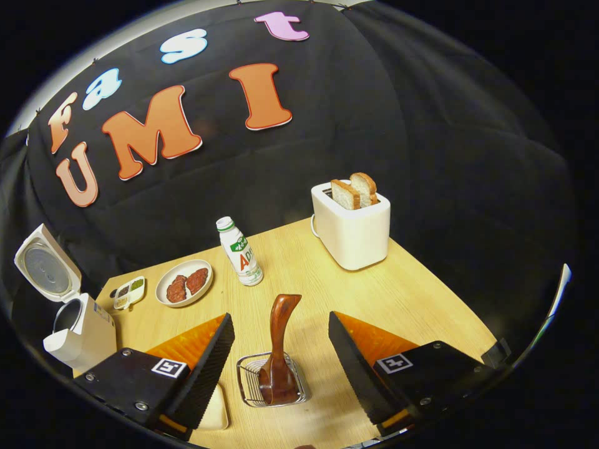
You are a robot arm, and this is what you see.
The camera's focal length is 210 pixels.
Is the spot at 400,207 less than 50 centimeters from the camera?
no
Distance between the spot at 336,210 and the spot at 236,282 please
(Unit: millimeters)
324 millimeters
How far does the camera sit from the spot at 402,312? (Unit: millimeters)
292 millimeters
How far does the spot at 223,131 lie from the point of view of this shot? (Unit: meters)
0.554 meters
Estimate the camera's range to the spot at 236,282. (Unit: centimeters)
48.0 centimeters
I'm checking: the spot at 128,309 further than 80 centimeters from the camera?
no
